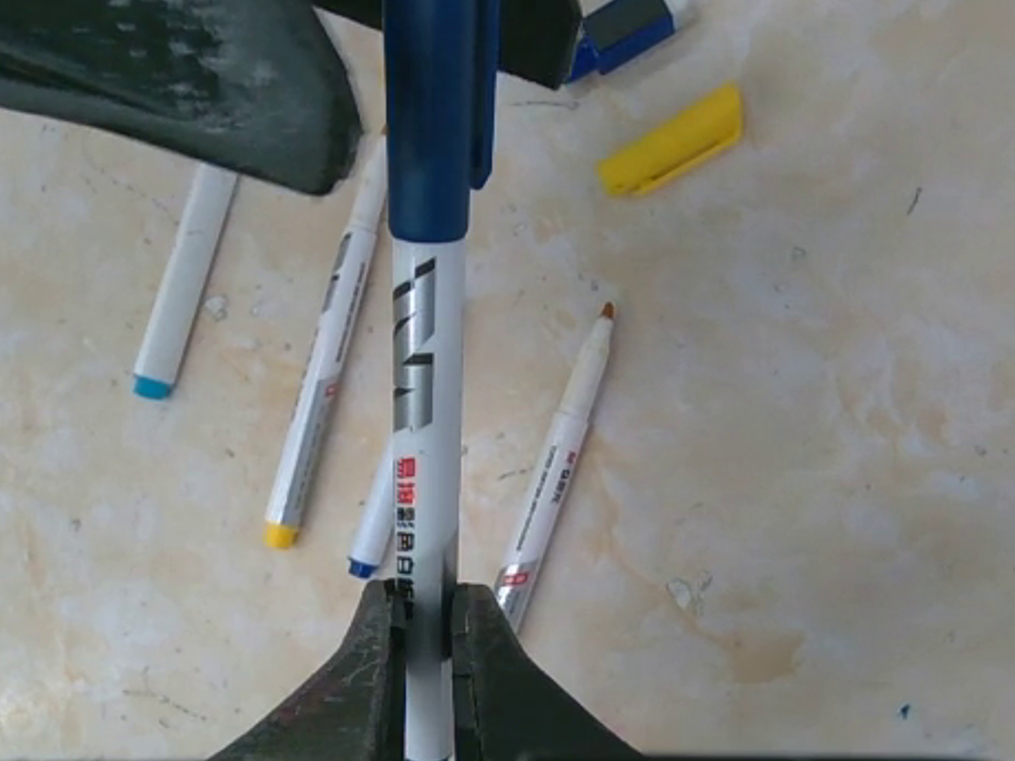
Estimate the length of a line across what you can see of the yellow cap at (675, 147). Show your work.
Physical size ≈ 4.0 cm
Edge pixels: (607, 190), (741, 106)
Size in pixels = √((741 − 607)² + (190 − 106)²) = 158 px
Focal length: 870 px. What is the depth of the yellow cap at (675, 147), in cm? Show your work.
Distance = focal length × physical size ÷ size in pixels = 870 × 4.0 ÷ 158 = 22.0 cm
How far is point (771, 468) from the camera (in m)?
0.233
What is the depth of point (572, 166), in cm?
24.9
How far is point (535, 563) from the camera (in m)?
0.243
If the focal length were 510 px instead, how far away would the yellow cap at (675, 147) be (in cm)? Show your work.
Distance = focal length × physical size ÷ size in pixels = 510 × 4.0 ÷ 158 = 12.9 cm
